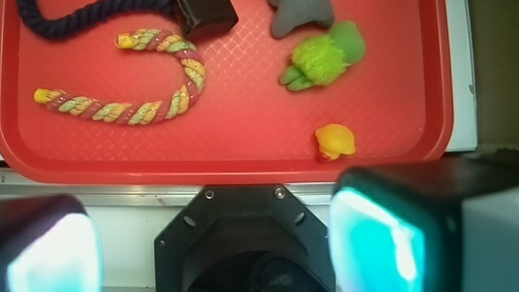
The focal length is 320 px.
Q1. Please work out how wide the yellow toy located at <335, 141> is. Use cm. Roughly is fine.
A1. About 3 cm.

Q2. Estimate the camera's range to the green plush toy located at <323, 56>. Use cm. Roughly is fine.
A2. Somewhere near 27 cm.

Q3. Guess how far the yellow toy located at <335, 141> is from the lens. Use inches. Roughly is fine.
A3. Looks like 11 in.

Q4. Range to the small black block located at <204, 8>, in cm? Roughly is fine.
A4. Approximately 25 cm.

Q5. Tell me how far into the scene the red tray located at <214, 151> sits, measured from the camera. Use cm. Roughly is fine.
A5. The red tray located at <214, 151> sits about 28 cm away.

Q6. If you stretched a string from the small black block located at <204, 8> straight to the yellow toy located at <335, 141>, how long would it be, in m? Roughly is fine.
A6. Looks like 0.16 m.

